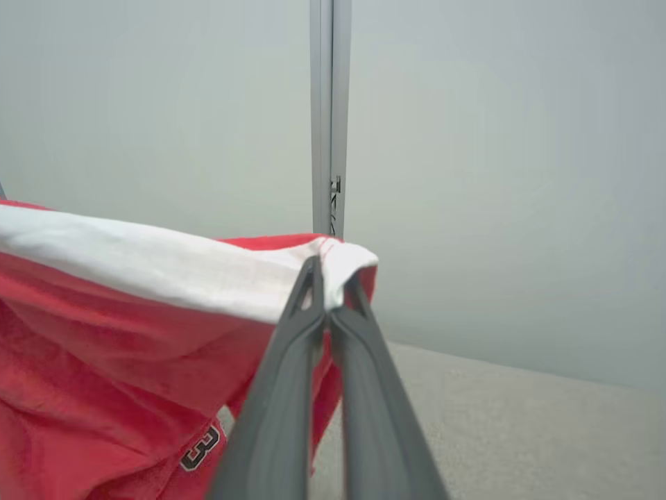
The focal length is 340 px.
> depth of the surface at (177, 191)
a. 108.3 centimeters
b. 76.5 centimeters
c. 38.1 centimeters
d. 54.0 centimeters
b. 76.5 centimeters
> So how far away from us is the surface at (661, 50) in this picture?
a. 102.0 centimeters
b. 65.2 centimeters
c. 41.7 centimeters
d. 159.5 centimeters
c. 41.7 centimeters
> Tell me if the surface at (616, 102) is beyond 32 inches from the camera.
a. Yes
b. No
b. No
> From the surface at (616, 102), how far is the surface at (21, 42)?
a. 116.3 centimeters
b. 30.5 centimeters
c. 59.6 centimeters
a. 116.3 centimeters
